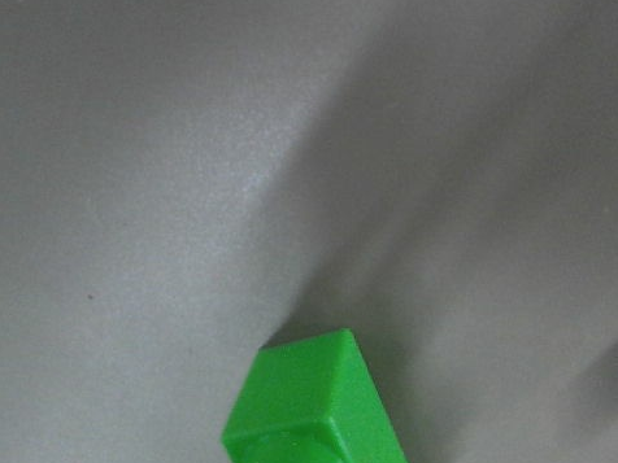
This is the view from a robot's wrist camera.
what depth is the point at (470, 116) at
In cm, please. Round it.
15cm
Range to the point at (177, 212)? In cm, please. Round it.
17cm
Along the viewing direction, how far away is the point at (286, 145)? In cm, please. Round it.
16cm
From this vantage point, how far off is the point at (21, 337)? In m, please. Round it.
0.20m
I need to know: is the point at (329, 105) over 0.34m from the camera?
no
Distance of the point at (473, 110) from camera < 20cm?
yes
